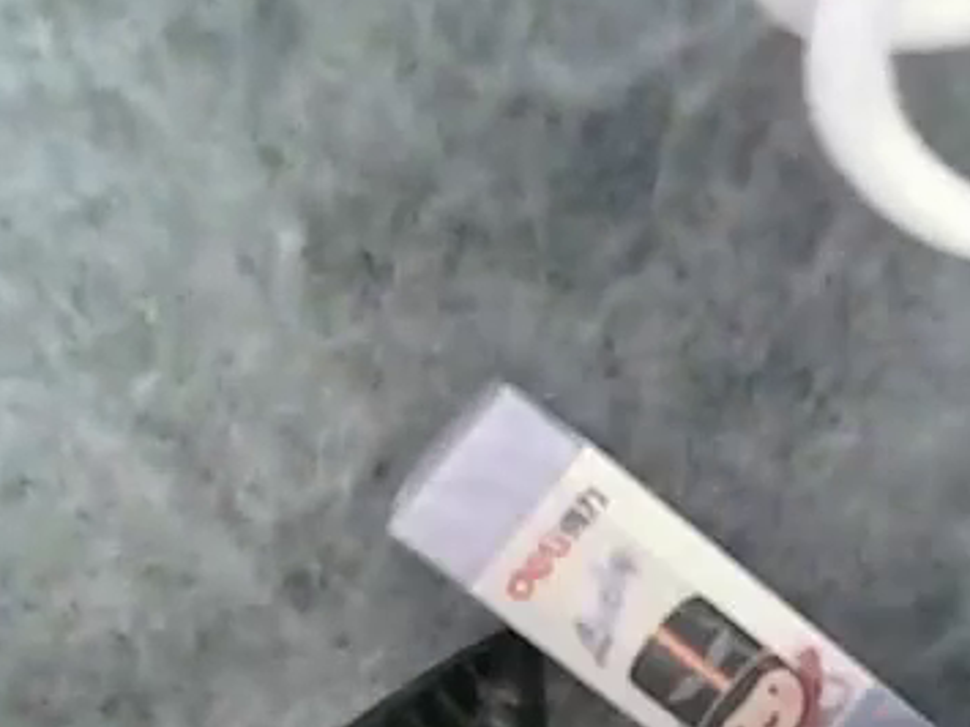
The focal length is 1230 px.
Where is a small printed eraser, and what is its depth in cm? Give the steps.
Location: (520, 509)
Endpoints: (637, 722), (750, 577)
Span in the image = √((750 − 637)² + (722 − 577)²) = 184 px
Physical span ≈ 1.8 cm
Distance from the camera = focal length × physical span / span in the image = 1230 × 1.8 / 184 = 12.0 cm
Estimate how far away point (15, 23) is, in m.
0.116
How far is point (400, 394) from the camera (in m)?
0.122
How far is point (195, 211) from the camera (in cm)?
11.9
